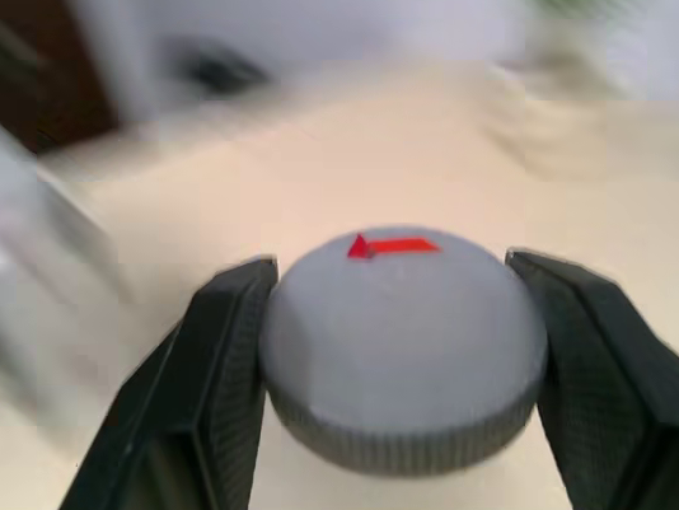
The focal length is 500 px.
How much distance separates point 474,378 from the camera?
0.238ft

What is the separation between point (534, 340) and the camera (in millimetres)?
78

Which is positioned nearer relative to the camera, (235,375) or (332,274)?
(235,375)

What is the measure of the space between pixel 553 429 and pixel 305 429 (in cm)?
3.9

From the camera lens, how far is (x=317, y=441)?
0.073m

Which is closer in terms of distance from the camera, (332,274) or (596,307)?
(596,307)

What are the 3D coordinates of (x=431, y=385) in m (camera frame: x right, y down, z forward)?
(0.013, 0.019, 0.072)

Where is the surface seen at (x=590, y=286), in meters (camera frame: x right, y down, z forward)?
(0.037, 0.005, 0.074)

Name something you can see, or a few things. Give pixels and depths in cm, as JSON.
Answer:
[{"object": "grey lid", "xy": [402, 345], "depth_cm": 7.8}]

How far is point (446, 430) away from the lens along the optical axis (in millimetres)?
67

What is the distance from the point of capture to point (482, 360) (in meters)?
0.075

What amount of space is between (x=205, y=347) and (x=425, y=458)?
3.3 cm

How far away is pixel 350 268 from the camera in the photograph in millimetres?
94

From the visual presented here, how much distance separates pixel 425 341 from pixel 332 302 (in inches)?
0.69

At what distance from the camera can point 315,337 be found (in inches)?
3.17

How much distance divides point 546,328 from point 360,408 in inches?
1.34

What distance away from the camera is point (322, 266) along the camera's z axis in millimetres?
95
